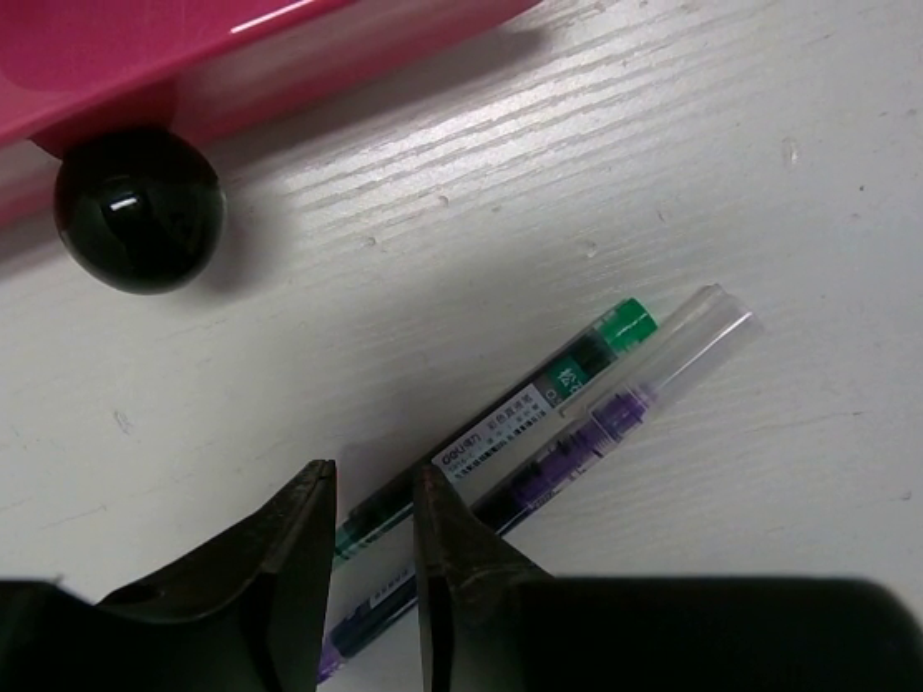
Q: What's the minimum gripper opening that fits around the black knob seen at (136, 194) (cm)?
A: ~2.9 centimeters.
